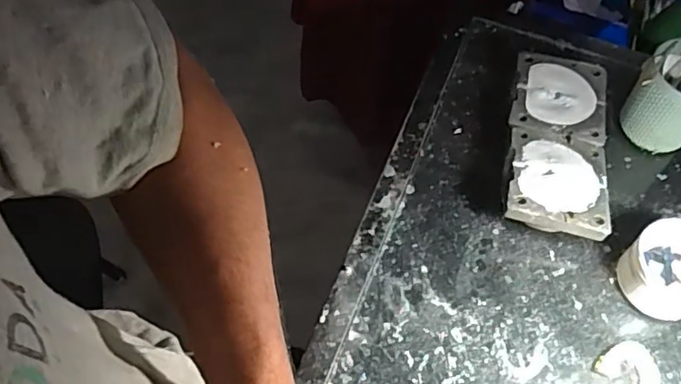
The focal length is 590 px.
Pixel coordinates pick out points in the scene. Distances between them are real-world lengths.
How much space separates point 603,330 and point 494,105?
1.006 feet

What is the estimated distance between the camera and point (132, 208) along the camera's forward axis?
0.346 metres

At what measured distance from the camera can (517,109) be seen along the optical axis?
2.302ft

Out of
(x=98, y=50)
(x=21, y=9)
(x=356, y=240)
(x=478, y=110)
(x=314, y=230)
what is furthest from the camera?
(x=314, y=230)

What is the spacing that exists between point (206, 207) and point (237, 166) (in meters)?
0.031

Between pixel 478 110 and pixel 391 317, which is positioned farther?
pixel 478 110

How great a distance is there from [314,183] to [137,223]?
122.2 cm

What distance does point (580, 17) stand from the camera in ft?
2.789

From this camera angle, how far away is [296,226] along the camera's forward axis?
1501 millimetres

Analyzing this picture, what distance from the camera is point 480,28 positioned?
82.3cm

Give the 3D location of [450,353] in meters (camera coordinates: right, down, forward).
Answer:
(0.112, 0.164, 0.585)

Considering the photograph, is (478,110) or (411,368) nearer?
(411,368)

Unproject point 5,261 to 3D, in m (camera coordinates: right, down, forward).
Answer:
(-0.113, 0.024, 0.205)

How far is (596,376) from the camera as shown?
57.6cm

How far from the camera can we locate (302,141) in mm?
1596

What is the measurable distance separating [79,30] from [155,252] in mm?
142

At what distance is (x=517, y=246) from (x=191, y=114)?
0.432 m

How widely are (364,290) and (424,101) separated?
27.3cm

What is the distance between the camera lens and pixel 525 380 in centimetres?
57.2

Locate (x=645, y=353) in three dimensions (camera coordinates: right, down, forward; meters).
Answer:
(0.316, 0.167, 0.585)

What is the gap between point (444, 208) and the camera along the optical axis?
2.214 ft

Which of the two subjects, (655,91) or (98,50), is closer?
(98,50)

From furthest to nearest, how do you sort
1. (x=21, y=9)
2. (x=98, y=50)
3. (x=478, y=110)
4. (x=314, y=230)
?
(x=314, y=230) > (x=478, y=110) > (x=98, y=50) > (x=21, y=9)
